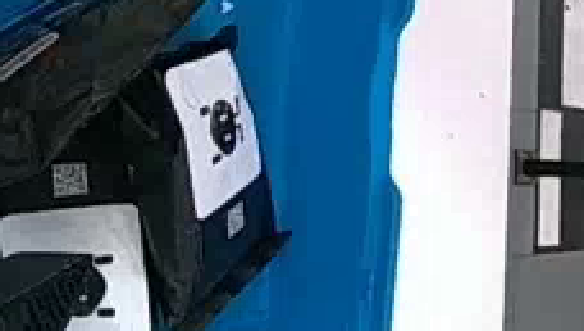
Question: whats closer to the camera the white-labelled packet near column 119, row 239 or the point at column 569, row 62
Answer: the white-labelled packet near column 119, row 239

Question: Work out how far the point at column 534, row 52 is from the camera's viewpoint. [inches] A rough figure will do.
Answer: 65 inches

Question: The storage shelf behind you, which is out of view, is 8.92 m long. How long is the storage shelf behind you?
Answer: The storage shelf behind you is 8.92 m long.

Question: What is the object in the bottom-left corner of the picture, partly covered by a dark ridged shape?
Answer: It is a dark package with a pale label that has a black design printed on it.

Question: If I'm looking through this camera, how far away is the point at column 487, row 234? [inches] A rough figure will do.
Answer: 16 inches

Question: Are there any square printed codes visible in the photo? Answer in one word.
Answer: Yes

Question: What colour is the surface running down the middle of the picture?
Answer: The surface running down the middle is blue.

Question: Assess if the point at column 185, row 265 is at a larger distance from the camera than the point at column 572, row 101.
Answer: no

